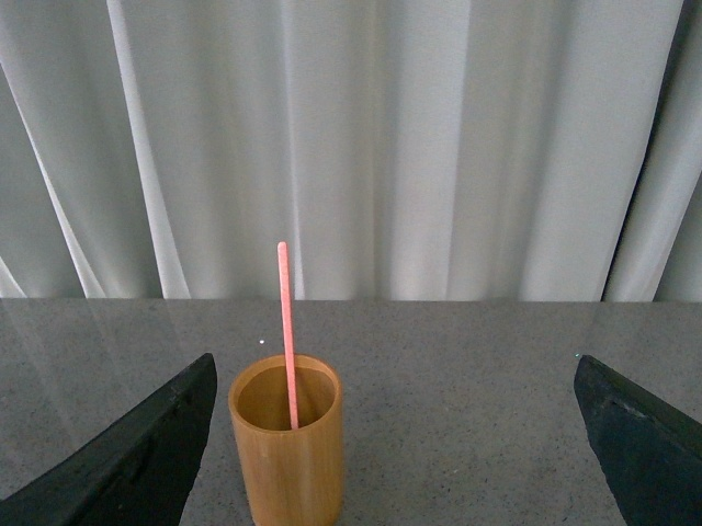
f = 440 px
Query: left/right + up/down from the gripper axis to the holder located at [287, 449]
Result: 2.0 inches left, 7.0 inches down
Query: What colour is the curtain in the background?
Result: Light grey
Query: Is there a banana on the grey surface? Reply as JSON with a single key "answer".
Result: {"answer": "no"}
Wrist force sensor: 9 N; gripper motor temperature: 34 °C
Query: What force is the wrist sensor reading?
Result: 9 N
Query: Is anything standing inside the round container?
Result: Yes, a thin stick is standing in it.
